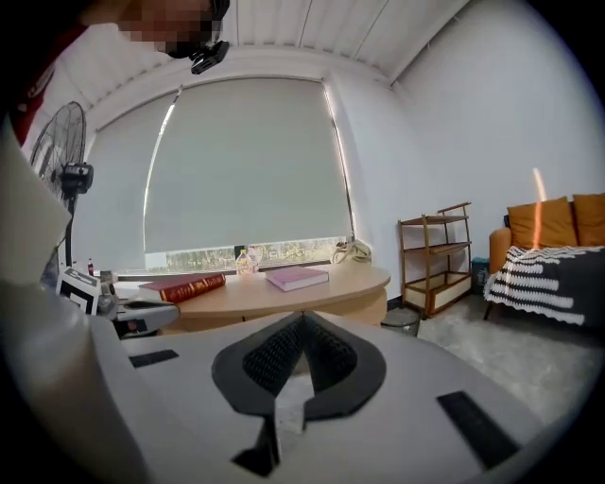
Check whether the distance from the camera to the table near <283, 295> is below 200 millimeters.
(A) No
(B) Yes
Answer:
A
farther from camera: the surface at <209, 285> than the surface at <247, 127>?
(A) Yes
(B) No
Answer:
B
Give me the range from the camera to the surface at <385, 155>.
(A) 1986 millimeters
(B) 1042 millimeters
Answer:
B
In this picture, how far from the camera is the surface at <248, 213>?
(A) 984 millimeters
(B) 652 millimeters
Answer:
A
Depth estimate for the surface at <221, 307>, please.
(A) 149 millimeters
(B) 286 millimeters
Answer:
B
The surface at <347, 250> from the table near <283, 295>, distance?
(A) 1612 millimeters
(B) 1034 millimeters
(C) 663 millimeters
Answer:
C
